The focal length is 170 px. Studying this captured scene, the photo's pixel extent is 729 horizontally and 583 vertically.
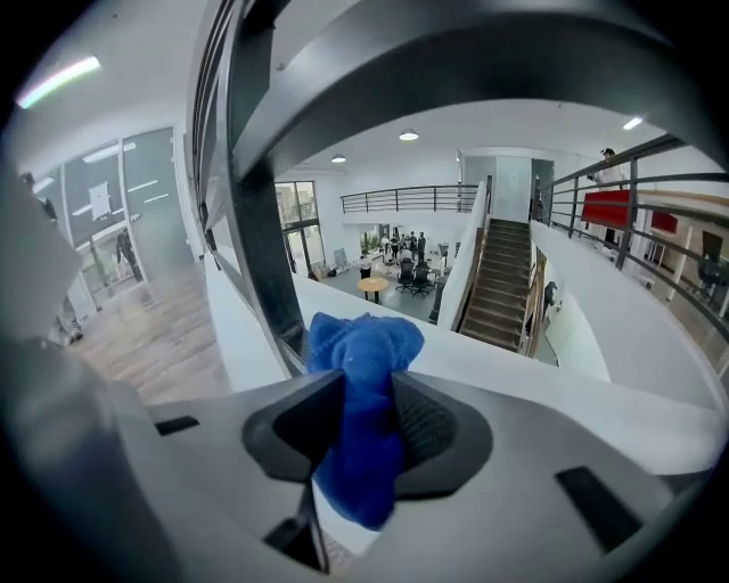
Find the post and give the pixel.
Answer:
[268,268]

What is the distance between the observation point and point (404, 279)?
20.480 ft

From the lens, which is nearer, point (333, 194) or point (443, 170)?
point (443, 170)

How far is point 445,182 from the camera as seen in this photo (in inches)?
202.03

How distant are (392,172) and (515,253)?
523.5 cm

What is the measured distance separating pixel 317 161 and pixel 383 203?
10.535 feet

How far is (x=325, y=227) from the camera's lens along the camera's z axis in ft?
25.561

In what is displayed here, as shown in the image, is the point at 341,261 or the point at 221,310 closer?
the point at 221,310

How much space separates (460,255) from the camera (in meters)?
2.340

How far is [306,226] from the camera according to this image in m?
7.246

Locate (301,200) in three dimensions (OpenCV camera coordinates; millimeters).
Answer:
(-2780, -3688, 6753)

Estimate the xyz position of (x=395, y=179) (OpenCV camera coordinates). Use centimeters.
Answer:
(120.0, -419.9, 607.3)

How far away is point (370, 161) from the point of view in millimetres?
6331

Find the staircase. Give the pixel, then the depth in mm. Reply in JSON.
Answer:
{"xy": [501, 290], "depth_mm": 3232}

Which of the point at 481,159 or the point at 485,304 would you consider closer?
the point at 485,304

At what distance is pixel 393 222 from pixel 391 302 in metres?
3.257

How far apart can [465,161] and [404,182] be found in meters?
2.665

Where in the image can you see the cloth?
[365,382]

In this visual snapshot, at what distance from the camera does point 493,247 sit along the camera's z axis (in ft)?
12.568

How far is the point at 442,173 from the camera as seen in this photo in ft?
16.574
